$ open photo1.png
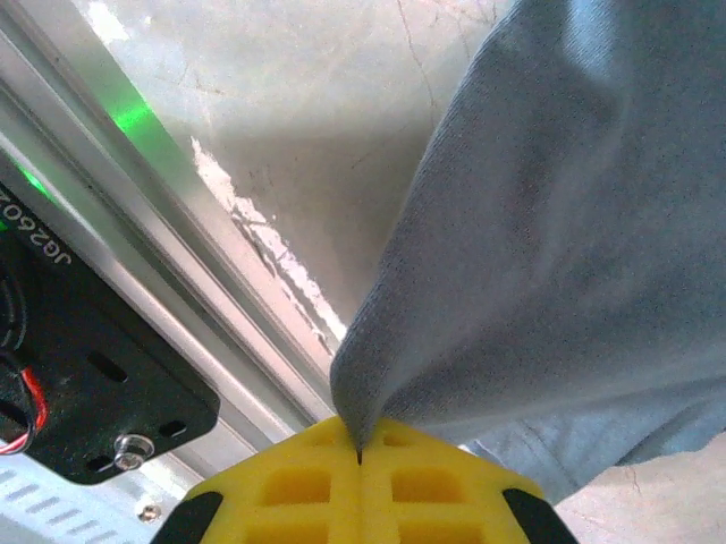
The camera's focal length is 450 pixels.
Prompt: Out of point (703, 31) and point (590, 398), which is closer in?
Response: Point (703, 31), by the look of it.

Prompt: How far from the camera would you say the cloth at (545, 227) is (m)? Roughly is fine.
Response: 0.13 m or so.

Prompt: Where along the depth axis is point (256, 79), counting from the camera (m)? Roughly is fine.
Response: 0.11 m or so.

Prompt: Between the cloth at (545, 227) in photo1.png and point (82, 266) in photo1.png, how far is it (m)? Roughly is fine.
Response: The distance is about 0.14 m.

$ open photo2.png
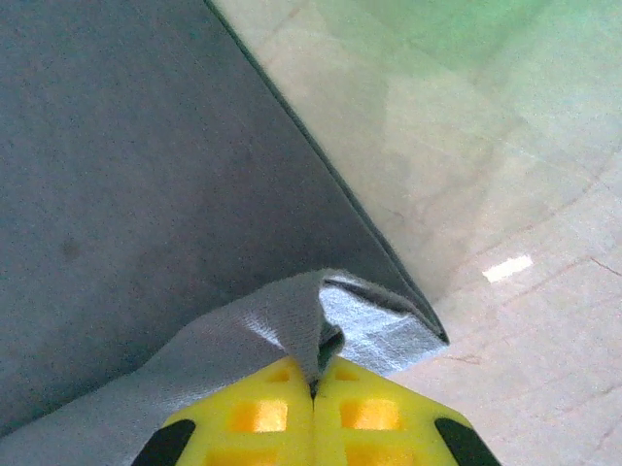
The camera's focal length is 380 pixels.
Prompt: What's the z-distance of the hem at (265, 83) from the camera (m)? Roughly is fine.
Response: It's about 0.14 m away.

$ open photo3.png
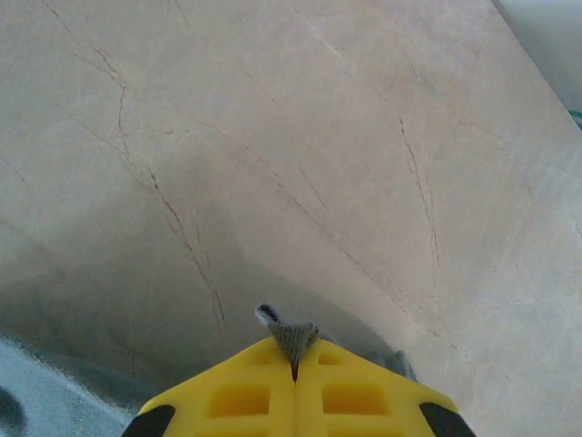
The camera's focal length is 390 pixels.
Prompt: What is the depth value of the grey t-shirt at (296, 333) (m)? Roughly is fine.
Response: 0.08 m from the camera.

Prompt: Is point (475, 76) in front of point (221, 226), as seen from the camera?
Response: Nope

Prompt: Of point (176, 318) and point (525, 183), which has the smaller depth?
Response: Point (176, 318) is closer to the camera.

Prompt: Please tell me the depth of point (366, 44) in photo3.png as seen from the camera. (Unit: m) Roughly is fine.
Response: About 0.18 m.

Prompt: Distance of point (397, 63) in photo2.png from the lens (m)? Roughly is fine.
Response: I'd say 0.14 m.

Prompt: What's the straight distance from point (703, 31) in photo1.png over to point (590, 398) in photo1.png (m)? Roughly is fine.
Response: 0.12 m

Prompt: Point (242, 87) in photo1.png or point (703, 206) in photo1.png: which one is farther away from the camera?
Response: Point (703, 206) in photo1.png is further away.

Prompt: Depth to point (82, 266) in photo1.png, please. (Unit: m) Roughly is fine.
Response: Approximately 0.14 m.

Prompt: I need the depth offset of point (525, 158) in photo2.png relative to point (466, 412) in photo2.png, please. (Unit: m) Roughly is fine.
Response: Around -0.04 m, I think.

